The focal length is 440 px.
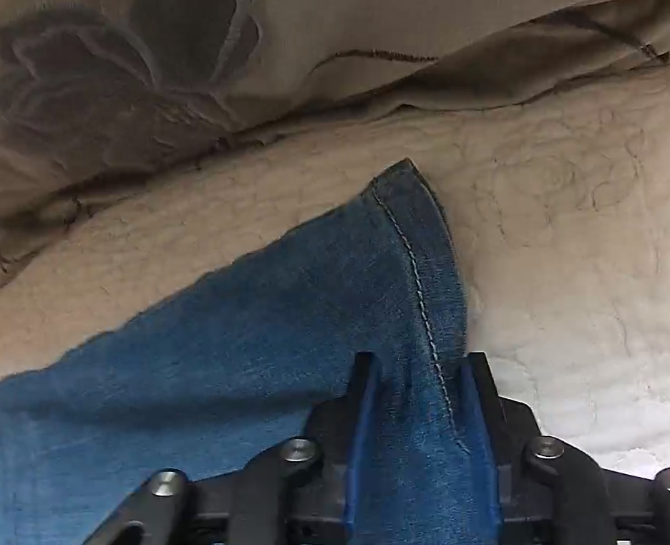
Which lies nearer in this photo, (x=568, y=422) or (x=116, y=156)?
(x=568, y=422)

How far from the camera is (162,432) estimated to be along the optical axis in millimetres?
154

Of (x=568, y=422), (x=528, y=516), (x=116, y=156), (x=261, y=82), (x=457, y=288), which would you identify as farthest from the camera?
(x=116, y=156)

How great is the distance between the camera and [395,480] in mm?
114

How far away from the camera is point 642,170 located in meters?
0.126

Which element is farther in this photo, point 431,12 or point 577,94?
point 577,94

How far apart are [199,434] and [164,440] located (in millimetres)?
19

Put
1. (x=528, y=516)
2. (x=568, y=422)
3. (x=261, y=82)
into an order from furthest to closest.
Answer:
(x=261, y=82) → (x=568, y=422) → (x=528, y=516)

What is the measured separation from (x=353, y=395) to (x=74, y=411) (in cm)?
15.0

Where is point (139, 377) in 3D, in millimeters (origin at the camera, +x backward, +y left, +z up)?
(-160, 79, -42)

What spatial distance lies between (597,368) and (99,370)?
19.0 cm

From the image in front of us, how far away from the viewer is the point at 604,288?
12.0 centimetres

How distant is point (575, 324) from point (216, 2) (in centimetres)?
15.6

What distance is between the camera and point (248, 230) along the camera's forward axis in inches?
7.61

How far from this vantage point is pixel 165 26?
128 mm

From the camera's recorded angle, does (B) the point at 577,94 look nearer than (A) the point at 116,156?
Yes

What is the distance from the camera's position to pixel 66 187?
243 millimetres

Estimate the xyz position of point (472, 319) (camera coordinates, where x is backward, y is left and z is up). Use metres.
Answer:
(-0.136, -0.044, -0.015)

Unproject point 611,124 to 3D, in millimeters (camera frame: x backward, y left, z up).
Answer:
(-138, -105, 58)

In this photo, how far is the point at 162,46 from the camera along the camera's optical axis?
0.446ft

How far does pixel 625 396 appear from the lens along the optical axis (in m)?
0.106

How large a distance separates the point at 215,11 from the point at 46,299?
0.234m

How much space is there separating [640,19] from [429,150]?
4.12 inches
